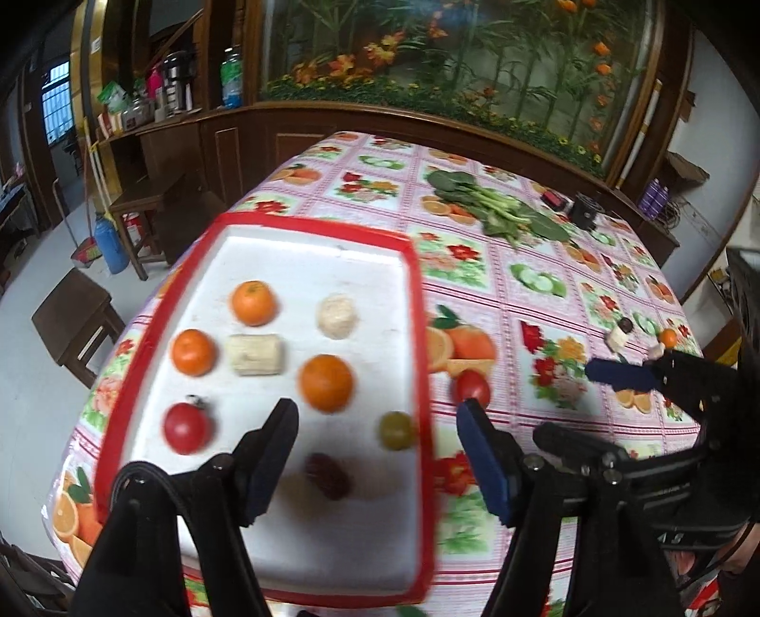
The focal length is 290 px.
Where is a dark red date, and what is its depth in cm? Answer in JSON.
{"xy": [328, 475], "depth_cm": 14.6}
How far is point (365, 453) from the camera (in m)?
0.173
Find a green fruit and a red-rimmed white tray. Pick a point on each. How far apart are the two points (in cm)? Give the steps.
Green fruit: pixel (395, 430), depth: about 16.9 cm
Red-rimmed white tray: pixel (418, 332), depth: about 21.7 cm
Gap across the image: about 6.2 cm
Depth gap = 21.7 - 16.9 = 4.8 cm
Total distance = sqrt(gap across the image^2 + depth gap^2) = sqrt(6.2^2 + 4.8^2) = 7.8 cm
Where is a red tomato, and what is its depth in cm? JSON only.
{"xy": [186, 427], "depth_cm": 13.6}
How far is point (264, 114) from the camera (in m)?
0.977
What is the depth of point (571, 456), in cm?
10.5
